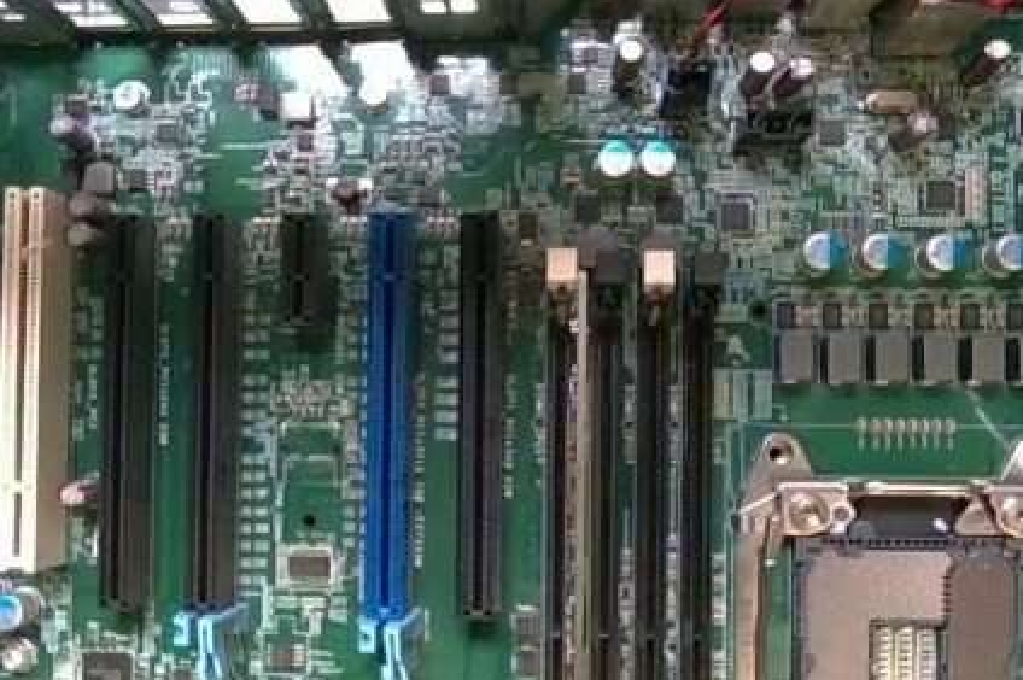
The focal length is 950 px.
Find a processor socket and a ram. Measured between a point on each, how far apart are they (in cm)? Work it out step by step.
Processor socket: at (905, 649), depth: about 21.1 cm
Ram: at (589, 507), depth: about 21.5 cm
Gap in the image plane: about 7.7 cm
Depth gap = 21.5 - 21.1 = 0.4 cm
Straight-line distance = sqrt(gap in the image plane^2 + depth gap^2) = sqrt(7.7^2 + 0.4^2) = 7.7 cm
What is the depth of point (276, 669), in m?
0.219
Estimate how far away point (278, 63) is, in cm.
22.5
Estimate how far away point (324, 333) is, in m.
0.222
